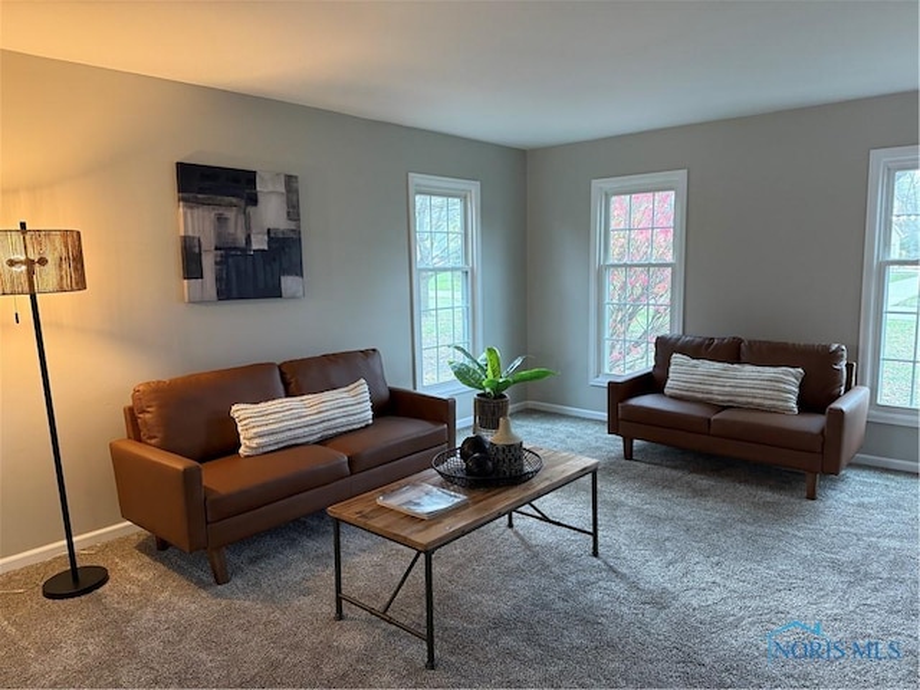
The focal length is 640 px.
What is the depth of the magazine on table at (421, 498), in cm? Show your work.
Endpoints: (376, 500), (466, 496)
Real size ≈ 36.1 cm
Size in the image = √((466 - 376)² + (500 - 496)²) = 90 px
Depth = focal length · real size / size in the image = 640 · 36.1 / 90 = 256.7 cm
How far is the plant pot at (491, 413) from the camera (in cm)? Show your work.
Endpoints: (489, 396), (489, 437)
Real size ≈ 19.9 cm
Size in the image = 437 - 396 = 41 px
Depth = focal length · real size / size in the image = 640 · 19.9 / 41 = 310.6 cm
